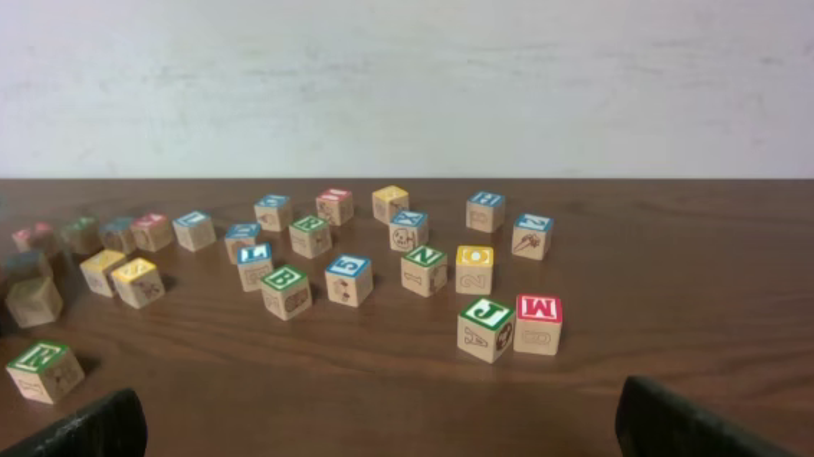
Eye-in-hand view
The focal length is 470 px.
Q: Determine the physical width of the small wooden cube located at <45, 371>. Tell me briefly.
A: roughly 43 mm
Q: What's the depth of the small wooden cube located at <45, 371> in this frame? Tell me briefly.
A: Depth: 318 mm.
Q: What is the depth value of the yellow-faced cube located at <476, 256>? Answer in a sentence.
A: The depth is 392 mm.
